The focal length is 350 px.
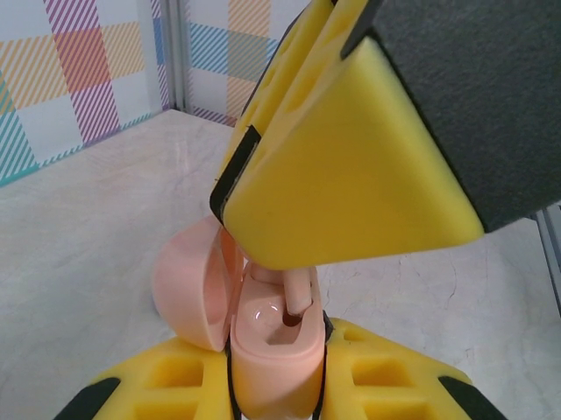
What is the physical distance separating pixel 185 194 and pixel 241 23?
37.9 centimetres

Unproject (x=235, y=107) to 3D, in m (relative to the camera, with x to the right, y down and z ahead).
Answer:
(-0.089, -0.230, 0.760)

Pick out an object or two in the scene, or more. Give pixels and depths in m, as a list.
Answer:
- pink charging case [272,363]: 0.063 m

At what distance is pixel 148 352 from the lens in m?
0.069

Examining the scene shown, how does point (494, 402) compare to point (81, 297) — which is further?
point (81, 297)

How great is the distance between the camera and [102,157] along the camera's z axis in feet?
1.832

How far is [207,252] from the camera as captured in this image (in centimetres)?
6.8

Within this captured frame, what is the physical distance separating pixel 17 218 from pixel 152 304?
9.04 inches

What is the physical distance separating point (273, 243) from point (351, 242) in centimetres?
1.4

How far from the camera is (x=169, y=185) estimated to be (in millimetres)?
515

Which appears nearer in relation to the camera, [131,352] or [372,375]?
[372,375]

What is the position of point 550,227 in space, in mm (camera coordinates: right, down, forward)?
(426, 25, 528)

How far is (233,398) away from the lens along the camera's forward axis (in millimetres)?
71

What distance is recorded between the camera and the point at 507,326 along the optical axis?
367 mm

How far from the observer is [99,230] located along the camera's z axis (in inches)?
16.62

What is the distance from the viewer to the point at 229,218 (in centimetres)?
6.3

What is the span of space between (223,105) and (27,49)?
374mm

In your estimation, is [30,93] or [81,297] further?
[30,93]
